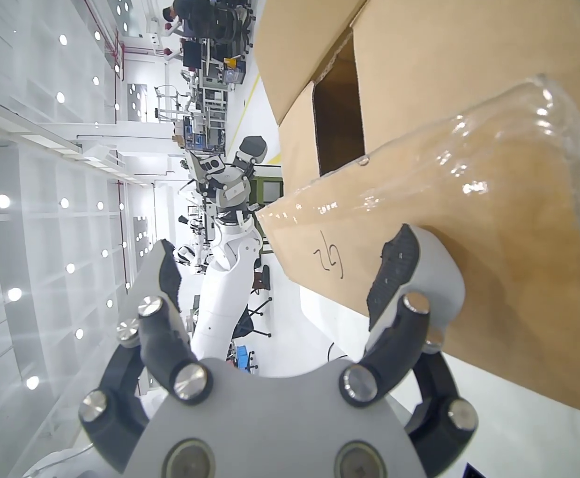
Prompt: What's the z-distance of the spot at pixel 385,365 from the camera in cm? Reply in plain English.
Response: Around 6 cm.

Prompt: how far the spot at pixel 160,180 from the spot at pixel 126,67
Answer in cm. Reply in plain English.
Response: About 300 cm.

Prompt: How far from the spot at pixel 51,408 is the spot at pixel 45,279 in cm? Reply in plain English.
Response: Approximately 240 cm.

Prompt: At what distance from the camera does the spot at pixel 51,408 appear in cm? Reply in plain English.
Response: Looks like 352 cm.

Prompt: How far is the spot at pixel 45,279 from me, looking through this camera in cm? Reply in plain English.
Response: Around 385 cm.

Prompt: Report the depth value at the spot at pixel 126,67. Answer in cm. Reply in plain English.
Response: About 508 cm from the camera.

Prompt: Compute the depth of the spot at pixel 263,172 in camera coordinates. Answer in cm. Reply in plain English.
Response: 191 cm.

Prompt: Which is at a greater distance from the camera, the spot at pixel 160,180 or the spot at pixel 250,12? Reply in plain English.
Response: the spot at pixel 160,180

